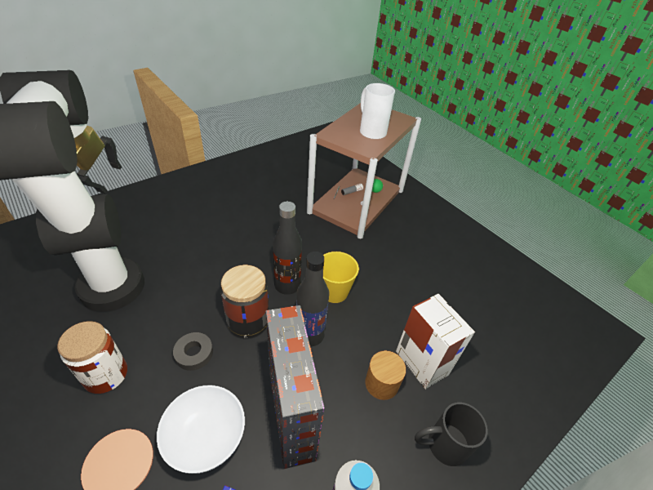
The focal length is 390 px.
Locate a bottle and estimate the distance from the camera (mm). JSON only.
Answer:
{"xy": [313, 298], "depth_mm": 695}

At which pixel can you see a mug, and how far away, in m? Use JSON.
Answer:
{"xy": [376, 109], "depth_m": 0.888}

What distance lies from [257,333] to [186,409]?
0.187 m

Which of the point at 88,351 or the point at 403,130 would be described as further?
the point at 403,130

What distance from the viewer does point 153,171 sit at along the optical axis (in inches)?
102.29

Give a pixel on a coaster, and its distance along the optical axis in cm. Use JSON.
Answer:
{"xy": [117, 461], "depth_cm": 62.5}

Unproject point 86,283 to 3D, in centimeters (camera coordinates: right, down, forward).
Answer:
(-50.3, 8.1, 82.7)

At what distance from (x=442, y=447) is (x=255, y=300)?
39.9 centimetres

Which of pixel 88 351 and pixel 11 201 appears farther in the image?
pixel 11 201

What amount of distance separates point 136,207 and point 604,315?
119.0 centimetres

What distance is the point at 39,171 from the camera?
1.761 ft

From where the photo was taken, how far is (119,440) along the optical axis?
0.647 m

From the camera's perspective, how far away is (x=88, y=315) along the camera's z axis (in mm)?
814

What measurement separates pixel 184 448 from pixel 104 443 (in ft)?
0.421

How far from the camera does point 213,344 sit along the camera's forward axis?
0.787 metres

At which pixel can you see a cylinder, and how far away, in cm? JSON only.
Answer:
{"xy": [384, 375], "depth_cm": 69.6}

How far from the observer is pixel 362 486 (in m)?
0.504

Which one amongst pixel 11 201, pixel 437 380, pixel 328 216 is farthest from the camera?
pixel 11 201

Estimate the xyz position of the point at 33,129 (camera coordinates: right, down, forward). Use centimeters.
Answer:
(-37.5, -14.8, 50.4)

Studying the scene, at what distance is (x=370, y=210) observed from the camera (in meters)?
1.093

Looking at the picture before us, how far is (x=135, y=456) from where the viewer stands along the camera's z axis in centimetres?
63.3
